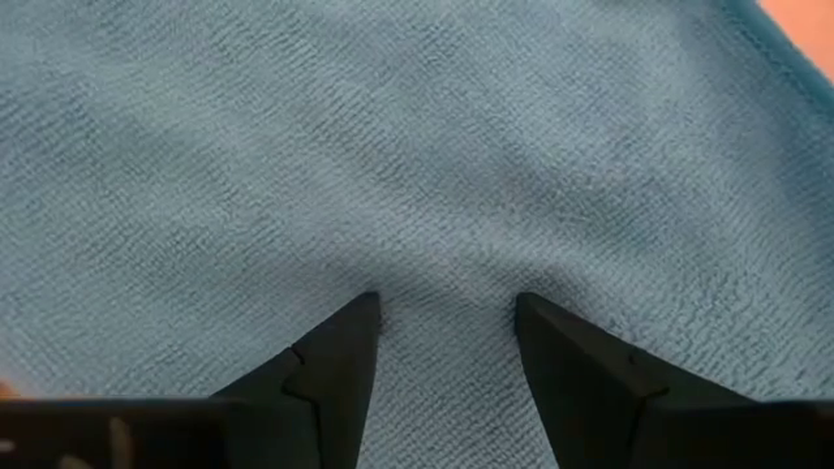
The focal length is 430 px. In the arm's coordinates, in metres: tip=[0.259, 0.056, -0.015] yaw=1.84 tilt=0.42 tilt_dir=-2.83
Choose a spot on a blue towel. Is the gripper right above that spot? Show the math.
Blue towel: pixel (282, 155)
Where the gripper would land: (456, 308)
Gap right in the picture: about -0.046 m
Gap up in the picture: about 0.040 m
Picture right, in the arm's axes = (cos(yaw), sin(yaw)) = (cos(1.84), sin(1.84)) = (-0.266, 0.964)
Picture up, in the arm's axes = (-sin(yaw), cos(yaw)) = (-0.964, -0.266)
Move = gap right * picture right + gap up * picture up = -0.046 * (-0.266, 0.964) + 0.040 * (-0.964, -0.266) = (-0.026, -0.055) m
Target = tip + move = (0.259, 0.056) + (-0.026, -0.055) = (0.233, 0.001) m
Length of the move = sqrt((-0.026)^2 + (-0.055)^2) = 0.061 m
Lined up (within 0.02 m)? 0.061 >= 0.02, so no
